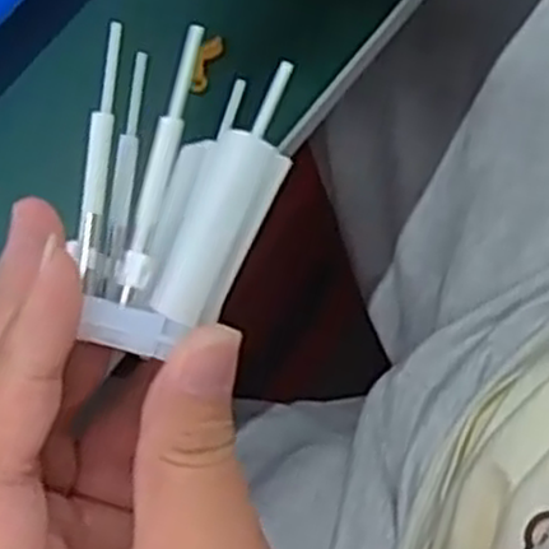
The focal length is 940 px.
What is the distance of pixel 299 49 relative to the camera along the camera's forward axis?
1.003 ft

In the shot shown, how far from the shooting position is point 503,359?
0.39 metres

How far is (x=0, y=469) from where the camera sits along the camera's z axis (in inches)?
7.38

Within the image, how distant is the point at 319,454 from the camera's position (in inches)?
16.98

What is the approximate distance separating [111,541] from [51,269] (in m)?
0.09

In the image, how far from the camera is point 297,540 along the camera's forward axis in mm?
384

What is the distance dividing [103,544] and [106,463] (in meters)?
0.02

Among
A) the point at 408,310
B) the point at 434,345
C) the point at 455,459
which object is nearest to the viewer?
the point at 455,459

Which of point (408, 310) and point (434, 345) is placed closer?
point (434, 345)

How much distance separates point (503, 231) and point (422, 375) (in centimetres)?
7.7

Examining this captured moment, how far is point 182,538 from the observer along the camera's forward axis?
202mm

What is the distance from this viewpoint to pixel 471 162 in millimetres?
446

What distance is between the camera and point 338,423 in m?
0.46

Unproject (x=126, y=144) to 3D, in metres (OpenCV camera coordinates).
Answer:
(-0.037, -0.033, 0.234)

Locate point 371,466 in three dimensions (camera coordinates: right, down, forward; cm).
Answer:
(4.2, 8.4, 41.3)

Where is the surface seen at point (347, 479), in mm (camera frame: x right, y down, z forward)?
(31, 88, 406)

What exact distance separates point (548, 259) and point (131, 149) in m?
0.25

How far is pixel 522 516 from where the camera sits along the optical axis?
0.30 meters

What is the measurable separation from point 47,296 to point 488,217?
0.29 m

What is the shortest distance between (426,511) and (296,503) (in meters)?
0.06

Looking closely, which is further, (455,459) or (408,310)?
(408,310)

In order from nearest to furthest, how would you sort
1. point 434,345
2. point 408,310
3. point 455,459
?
point 455,459, point 434,345, point 408,310
